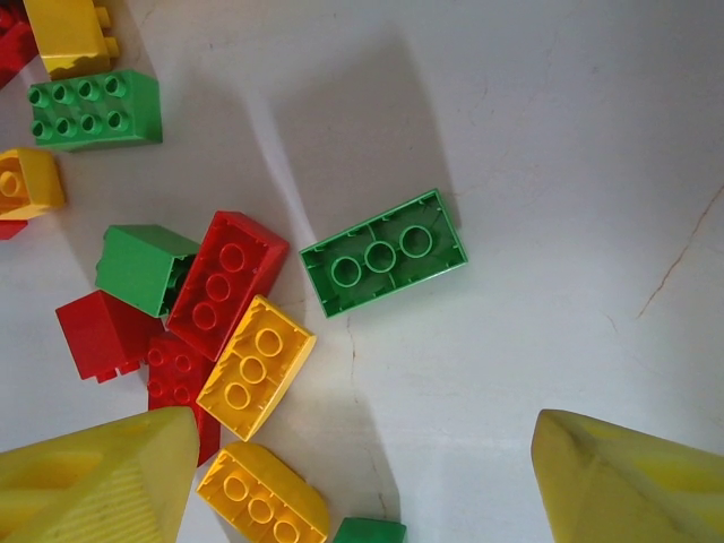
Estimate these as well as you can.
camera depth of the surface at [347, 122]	7.9 inches
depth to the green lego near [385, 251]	7.3 inches
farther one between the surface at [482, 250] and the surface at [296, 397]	the surface at [296, 397]
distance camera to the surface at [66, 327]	8.7 inches
